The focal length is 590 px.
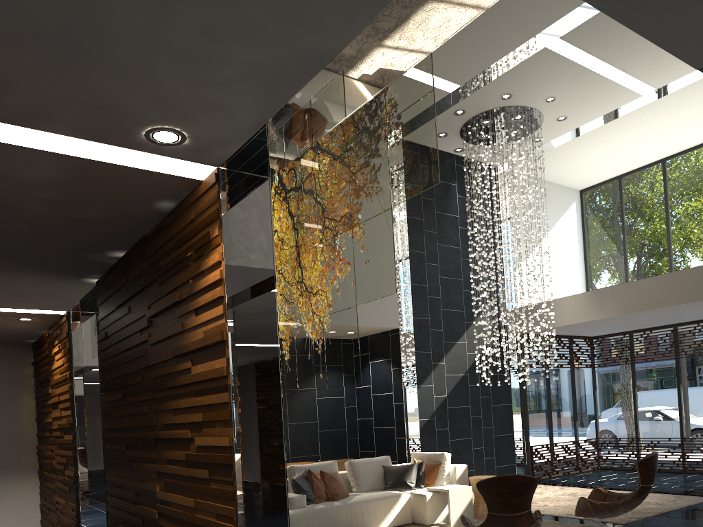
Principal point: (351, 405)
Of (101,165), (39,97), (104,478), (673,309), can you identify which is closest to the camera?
(39,97)

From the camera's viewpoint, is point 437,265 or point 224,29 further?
point 437,265

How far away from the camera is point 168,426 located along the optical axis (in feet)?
13.0

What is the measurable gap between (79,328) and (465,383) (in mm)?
6246

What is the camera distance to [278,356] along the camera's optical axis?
130 inches

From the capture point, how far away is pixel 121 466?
487 cm

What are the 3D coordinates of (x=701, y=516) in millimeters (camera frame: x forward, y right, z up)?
(7042, 4169, -1318)

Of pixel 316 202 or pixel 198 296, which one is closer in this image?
pixel 198 296

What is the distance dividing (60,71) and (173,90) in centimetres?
41

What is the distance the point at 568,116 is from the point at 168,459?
8.60 m

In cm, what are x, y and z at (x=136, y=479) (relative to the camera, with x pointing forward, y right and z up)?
(464, -169, -58)

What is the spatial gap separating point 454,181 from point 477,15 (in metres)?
8.84

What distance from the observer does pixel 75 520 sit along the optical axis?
6.76 m

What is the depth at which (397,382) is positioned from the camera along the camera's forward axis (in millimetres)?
9612

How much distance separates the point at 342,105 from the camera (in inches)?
102

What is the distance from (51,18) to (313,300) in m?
2.90

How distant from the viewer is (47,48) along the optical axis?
6.88ft

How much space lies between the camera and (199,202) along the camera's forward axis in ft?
11.0

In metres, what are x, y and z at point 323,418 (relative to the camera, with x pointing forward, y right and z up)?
(10.13, -0.48, -0.23)

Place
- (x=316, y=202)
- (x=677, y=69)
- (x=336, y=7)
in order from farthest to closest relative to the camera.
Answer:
(x=677, y=69) > (x=316, y=202) > (x=336, y=7)

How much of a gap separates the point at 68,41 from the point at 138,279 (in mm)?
2401

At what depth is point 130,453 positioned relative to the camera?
186 inches

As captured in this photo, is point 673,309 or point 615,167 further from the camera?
point 615,167
